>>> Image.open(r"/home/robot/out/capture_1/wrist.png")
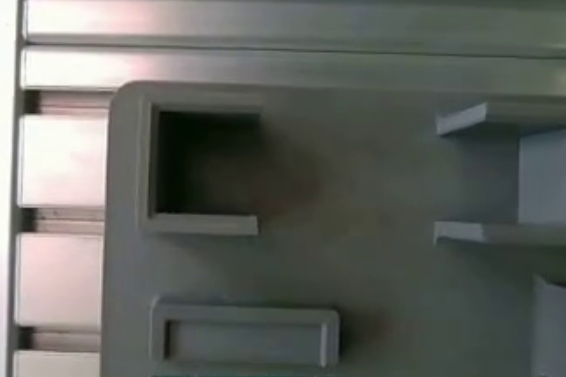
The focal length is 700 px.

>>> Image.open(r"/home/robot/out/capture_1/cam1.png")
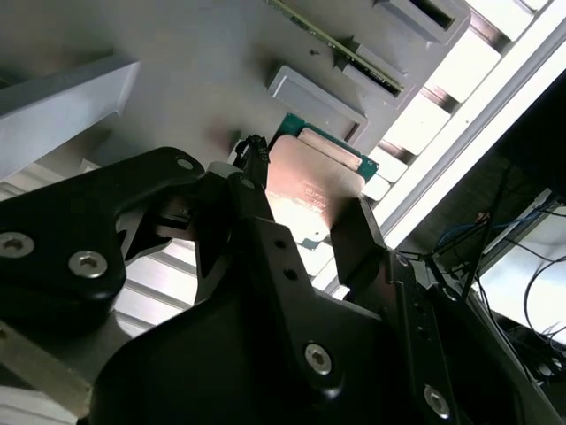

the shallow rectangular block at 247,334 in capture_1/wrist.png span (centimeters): 5.7
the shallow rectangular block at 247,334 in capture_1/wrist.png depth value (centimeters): 21.4
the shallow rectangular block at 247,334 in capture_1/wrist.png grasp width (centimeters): 1.8
